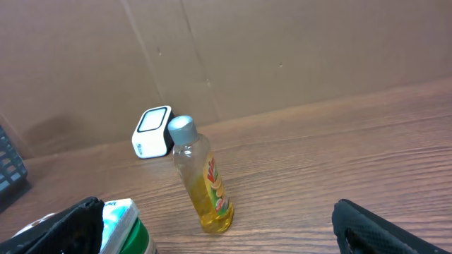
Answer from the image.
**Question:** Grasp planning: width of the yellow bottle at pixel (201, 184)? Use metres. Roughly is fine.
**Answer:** About 0.05 m.

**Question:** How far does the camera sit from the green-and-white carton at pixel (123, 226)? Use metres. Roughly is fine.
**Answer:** About 0.23 m.

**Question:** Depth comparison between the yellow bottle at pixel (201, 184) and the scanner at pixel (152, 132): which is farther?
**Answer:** I'd go with the scanner.

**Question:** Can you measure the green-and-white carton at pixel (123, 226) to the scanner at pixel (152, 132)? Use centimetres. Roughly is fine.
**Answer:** My estimate is 34 cm.

